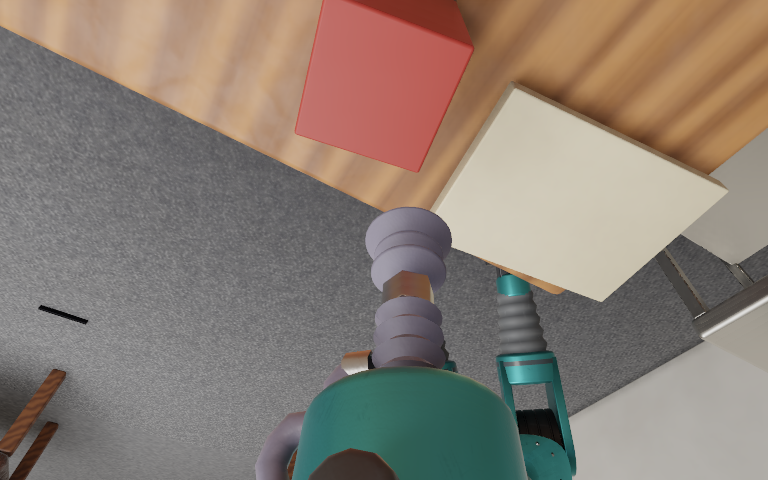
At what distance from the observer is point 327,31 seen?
0.717 feet

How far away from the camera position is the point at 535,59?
328 mm

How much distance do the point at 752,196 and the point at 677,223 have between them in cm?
82.3

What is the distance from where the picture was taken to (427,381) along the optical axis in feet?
0.22

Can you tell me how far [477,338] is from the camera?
69.06 inches

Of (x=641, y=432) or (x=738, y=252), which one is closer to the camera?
(x=738, y=252)

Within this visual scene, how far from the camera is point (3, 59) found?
1.11 meters

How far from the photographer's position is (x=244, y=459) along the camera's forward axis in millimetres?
2589

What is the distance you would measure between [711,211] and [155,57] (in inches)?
46.04

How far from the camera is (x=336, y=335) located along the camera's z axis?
1781 millimetres

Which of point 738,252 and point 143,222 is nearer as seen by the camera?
point 738,252

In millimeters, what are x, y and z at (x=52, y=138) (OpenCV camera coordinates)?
(-960, -294, 1248)

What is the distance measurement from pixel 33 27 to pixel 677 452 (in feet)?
6.93

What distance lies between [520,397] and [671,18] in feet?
6.51

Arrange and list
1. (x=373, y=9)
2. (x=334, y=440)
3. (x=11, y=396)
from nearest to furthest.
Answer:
(x=334, y=440), (x=373, y=9), (x=11, y=396)

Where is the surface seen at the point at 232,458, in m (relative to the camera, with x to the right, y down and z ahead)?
(-0.909, 1.311, 2.587)

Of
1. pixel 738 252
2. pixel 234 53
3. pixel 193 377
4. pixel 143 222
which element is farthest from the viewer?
pixel 193 377

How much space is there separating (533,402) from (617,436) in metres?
0.36

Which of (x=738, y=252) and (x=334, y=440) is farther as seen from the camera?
(x=738, y=252)

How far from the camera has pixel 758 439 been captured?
55.89 inches

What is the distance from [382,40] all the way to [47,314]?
6.955 ft

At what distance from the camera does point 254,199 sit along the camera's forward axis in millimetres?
1356

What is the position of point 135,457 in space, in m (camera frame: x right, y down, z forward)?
(-1.520, 1.331, 2.637)
